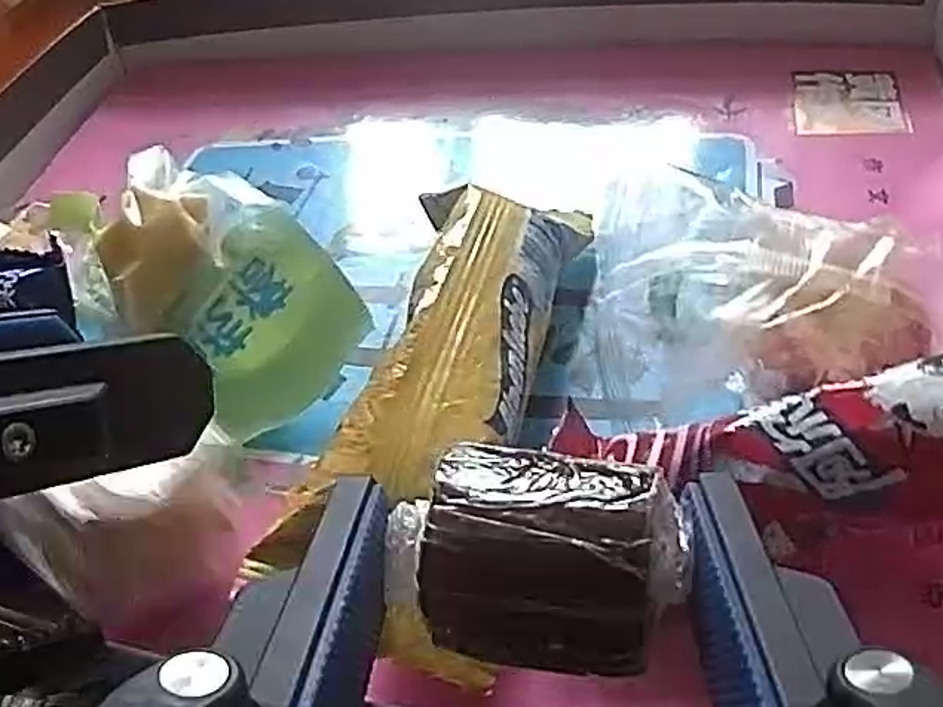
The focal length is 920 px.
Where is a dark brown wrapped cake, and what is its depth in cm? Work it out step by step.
Pixel: (545, 556)
Endpoints: (418, 548), (678, 574)
Apparent size = sqrt((678 - 418)**2 + (574 - 548)**2) = 261 px
True size ~ 3.2 cm
Distance = focal length * true size / apparent size = 920 * 3.2 / 261 = 11.3 cm
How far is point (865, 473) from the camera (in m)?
0.119
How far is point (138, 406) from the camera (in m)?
0.122
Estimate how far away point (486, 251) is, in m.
0.171
